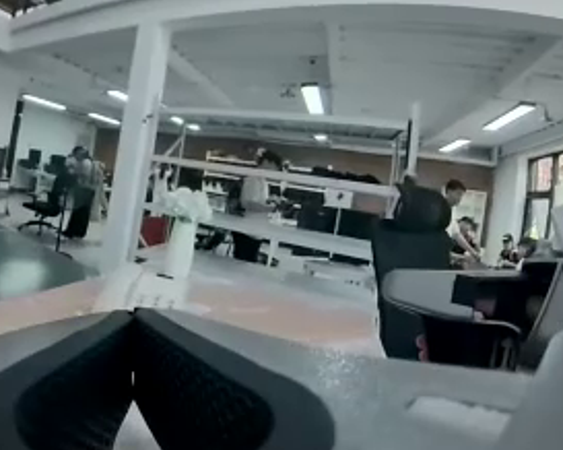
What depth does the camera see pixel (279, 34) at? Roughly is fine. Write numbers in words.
two hundred eighty-five centimetres

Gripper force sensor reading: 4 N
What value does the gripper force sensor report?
4 N

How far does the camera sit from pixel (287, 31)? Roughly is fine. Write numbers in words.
two hundred seventy-nine centimetres

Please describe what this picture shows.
The picture shows a bright indoor workspace with white pillars, office chairs, work surfaces and several people in the background, with dark gripper fingers in the foreground.

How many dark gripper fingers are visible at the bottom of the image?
There are two dark gripper fingers.

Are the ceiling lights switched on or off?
Switched on

